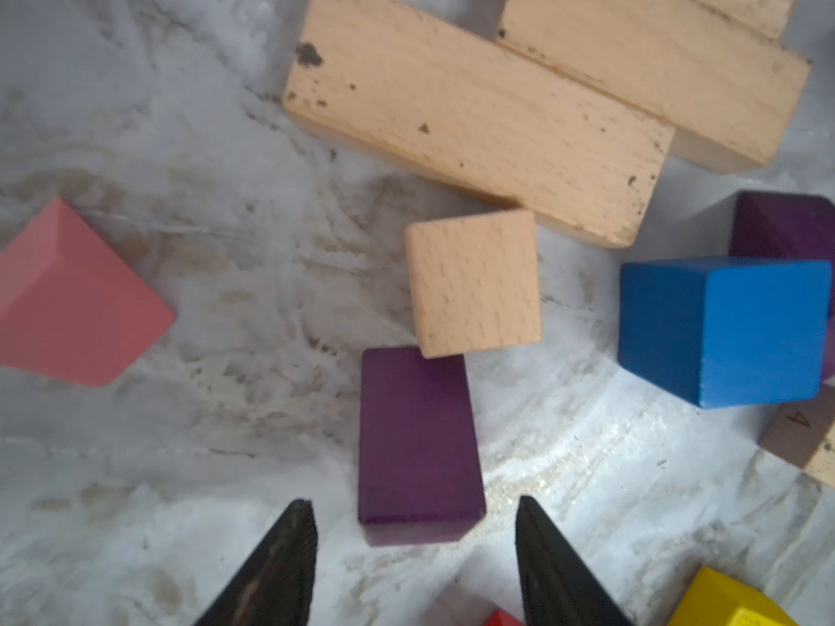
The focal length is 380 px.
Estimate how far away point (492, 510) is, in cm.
11.1
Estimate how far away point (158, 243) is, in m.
0.094
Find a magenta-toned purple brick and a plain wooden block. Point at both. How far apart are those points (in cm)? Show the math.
Magenta-toned purple brick: pixel (782, 239), depth ≈ 9.4 cm
Plain wooden block: pixel (402, 87), depth ≈ 8.0 cm
Offset across the image ≈ 9.8 cm
Depth offset = 9.4 - 8.0 = 1.4 cm
Total distance = √(offset across the image² + depth offset²) = √(9.8² + 1.4²) = 9.9 cm
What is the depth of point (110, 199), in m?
0.092
